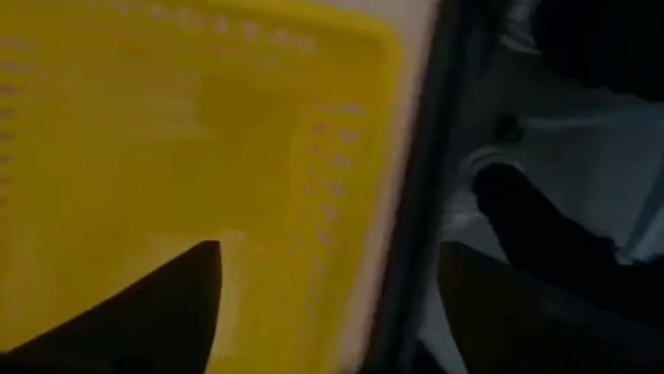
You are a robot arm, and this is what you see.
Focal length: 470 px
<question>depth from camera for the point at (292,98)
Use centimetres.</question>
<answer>I'd estimate 16.1cm.</answer>
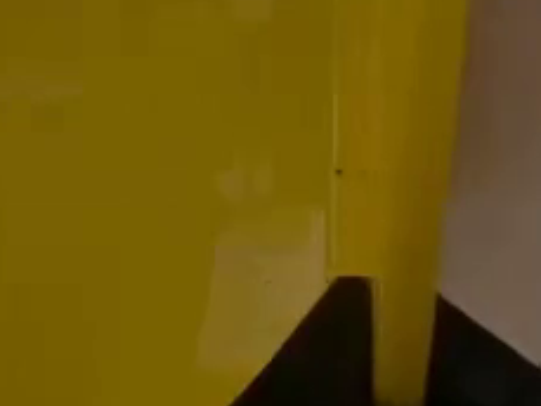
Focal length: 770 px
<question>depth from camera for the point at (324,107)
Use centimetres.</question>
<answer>I'd estimate 13.6cm.</answer>
